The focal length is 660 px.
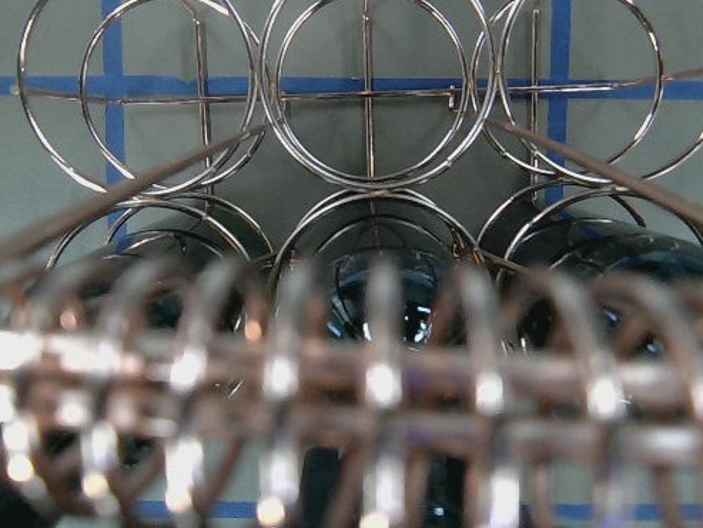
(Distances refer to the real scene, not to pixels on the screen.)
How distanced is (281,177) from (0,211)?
154 mm

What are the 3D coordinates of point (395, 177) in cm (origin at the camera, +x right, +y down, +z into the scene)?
(2.4, -4.6, 34.9)

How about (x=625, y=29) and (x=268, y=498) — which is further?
(x=625, y=29)

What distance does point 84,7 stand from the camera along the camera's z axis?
0.340m

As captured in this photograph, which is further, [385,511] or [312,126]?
[312,126]

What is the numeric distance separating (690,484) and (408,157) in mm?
248

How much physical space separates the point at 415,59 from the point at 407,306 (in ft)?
0.632

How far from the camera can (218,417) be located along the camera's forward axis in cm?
13.4

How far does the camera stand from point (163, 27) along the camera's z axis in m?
0.341

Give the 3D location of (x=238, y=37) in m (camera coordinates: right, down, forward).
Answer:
(-0.059, -0.118, 0.341)

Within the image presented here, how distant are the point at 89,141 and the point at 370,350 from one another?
0.930ft

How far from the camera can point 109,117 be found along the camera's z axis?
349 millimetres

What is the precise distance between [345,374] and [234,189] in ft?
0.815

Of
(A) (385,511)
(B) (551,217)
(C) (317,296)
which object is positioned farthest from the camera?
(B) (551,217)

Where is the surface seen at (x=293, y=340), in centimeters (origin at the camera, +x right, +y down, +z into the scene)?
(-1.1, 1.4, 12.4)

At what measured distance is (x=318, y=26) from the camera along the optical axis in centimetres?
34.0

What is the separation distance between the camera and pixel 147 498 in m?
0.375

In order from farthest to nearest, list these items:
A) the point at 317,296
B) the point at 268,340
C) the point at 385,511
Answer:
1. the point at 317,296
2. the point at 268,340
3. the point at 385,511

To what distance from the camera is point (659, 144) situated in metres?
0.349

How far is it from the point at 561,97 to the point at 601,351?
0.822 feet

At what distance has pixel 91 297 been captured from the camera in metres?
0.193

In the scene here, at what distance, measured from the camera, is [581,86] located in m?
0.342

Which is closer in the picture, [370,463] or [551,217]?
[370,463]
